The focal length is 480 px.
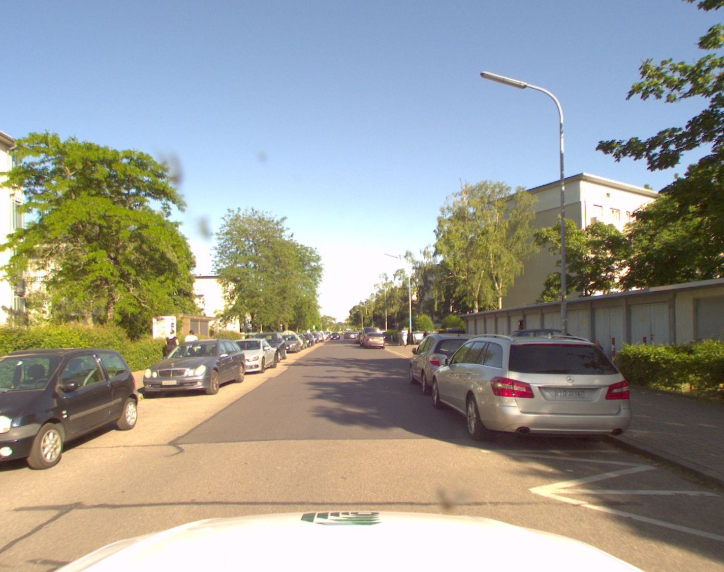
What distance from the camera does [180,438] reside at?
6.84m

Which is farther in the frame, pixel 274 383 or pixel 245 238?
pixel 245 238

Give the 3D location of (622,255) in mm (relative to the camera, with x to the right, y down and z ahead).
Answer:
(17366, -1906, 33729)

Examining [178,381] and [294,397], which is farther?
[178,381]

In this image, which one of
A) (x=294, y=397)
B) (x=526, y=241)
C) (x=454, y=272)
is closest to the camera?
(x=294, y=397)

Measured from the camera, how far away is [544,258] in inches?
2087

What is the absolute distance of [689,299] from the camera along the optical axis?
16.9 meters

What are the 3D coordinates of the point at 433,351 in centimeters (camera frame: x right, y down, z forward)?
(168, 158, 1161)

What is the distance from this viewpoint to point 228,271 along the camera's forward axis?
59161mm

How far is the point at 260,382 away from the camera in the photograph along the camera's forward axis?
48.8 ft

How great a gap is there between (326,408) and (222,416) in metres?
2.03

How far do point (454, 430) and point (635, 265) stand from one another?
3106 centimetres

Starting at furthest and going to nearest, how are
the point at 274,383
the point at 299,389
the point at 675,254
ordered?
the point at 675,254, the point at 274,383, the point at 299,389

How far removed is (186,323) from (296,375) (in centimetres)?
2536

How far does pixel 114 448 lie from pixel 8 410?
1.55m

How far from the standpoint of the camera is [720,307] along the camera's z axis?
15.7 m

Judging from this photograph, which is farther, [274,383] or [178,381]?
[274,383]

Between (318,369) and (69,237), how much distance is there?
14.9 m

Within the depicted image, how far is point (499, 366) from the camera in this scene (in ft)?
20.5

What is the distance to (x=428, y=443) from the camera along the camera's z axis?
6361mm

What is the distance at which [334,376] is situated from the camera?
53.0 ft

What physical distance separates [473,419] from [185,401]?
7225 mm

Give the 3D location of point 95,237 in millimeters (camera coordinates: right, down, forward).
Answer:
(-13160, -2355, 22873)
